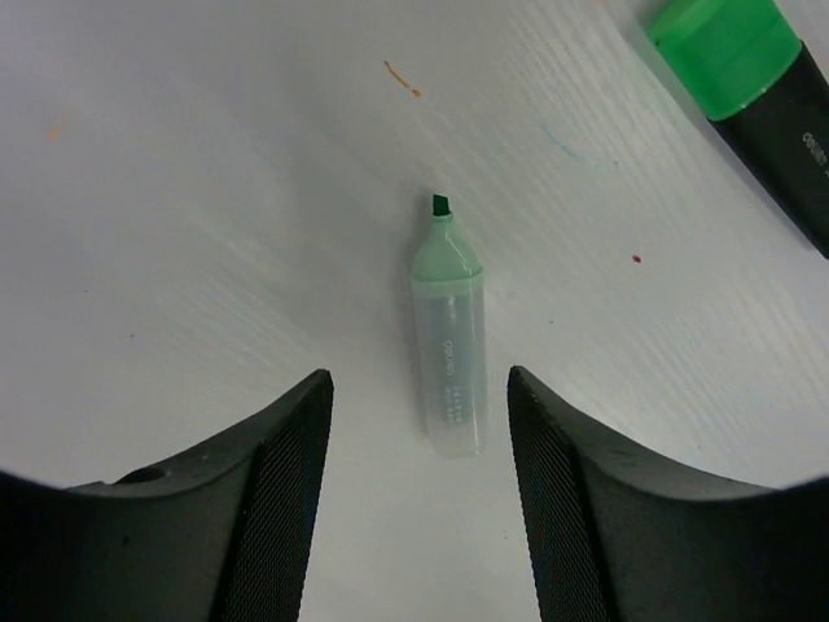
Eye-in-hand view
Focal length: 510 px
> Does the pale mint pen at pixel (447, 272) surpass 10 mm in width? (Y/N)
Y
> Of the small green plastic cap at pixel (729, 48) and the pale mint pen at pixel (447, 272), which one is farther from the camera?
pale mint pen
